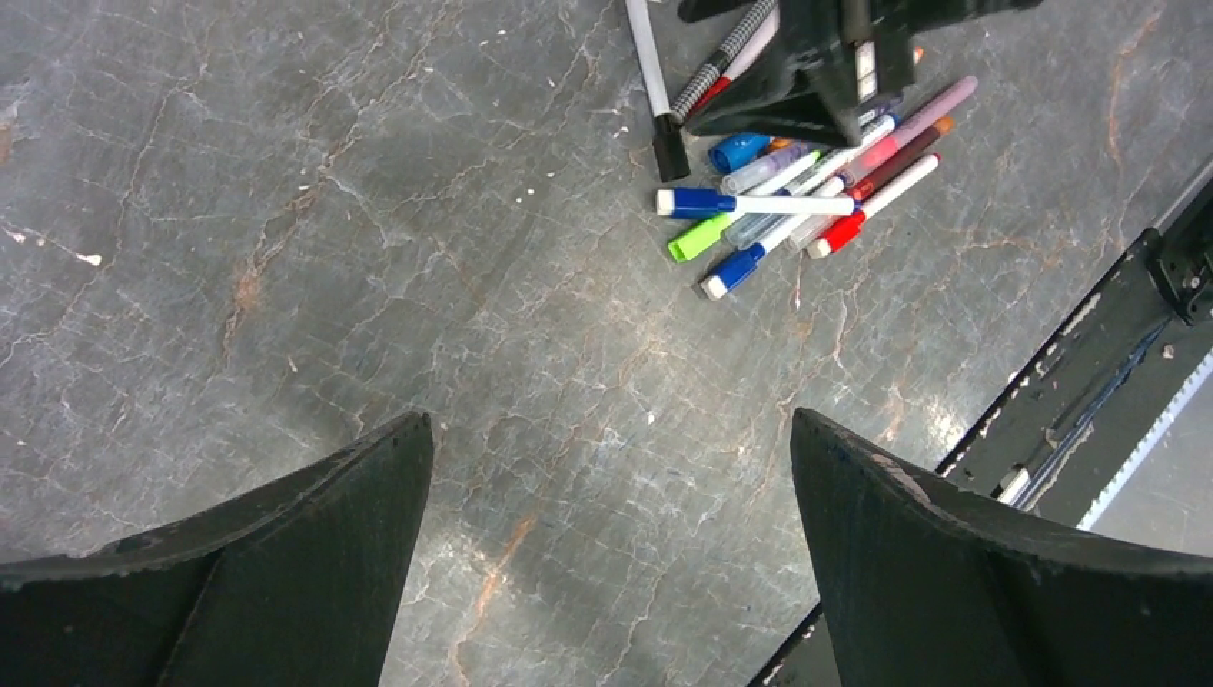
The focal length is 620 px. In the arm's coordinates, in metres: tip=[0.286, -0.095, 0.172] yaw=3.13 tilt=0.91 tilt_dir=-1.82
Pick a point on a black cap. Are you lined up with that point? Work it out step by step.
Black cap: at (667, 132)
Spot straight below the gripper: (514, 381)
Offset right in the picture: about 0.079 m
Offset up in the picture: about 0.128 m
Picture right, in the arm's axes = (cos(yaw), sin(yaw)) = (cos(3.13), sin(3.13)) = (-1.000, 0.012)
Picture up, in the arm's axes = (-sin(yaw), cos(yaw)) = (-0.012, -1.000)
Move = offset right * picture right + offset up * picture up = 0.079 * (-1.000, 0.012) + 0.128 * (-0.012, -1.000) = (-0.081, -0.127) m
New position = tip + move = (0.286, -0.095) + (-0.081, -0.127) = (0.205, -0.222) m
Length of the move = sqrt((-0.081)^2 + (-0.127)^2) = 0.151 m
Lined up (within 0.02 m)? 0.151 >= 0.02, so no
